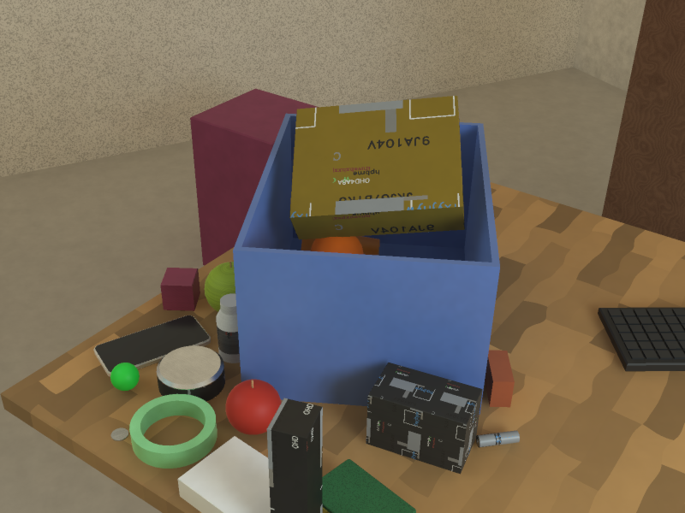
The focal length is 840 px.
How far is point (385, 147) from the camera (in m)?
1.108
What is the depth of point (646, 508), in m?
0.930
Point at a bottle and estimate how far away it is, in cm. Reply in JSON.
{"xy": [228, 329], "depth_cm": 109.9}
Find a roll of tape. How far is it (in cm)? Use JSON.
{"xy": [175, 451], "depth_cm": 95.8}
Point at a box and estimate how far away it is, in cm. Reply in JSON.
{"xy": [378, 169], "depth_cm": 109.2}
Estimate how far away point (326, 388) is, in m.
1.052
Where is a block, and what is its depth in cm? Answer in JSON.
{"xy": [499, 379], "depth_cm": 104.6}
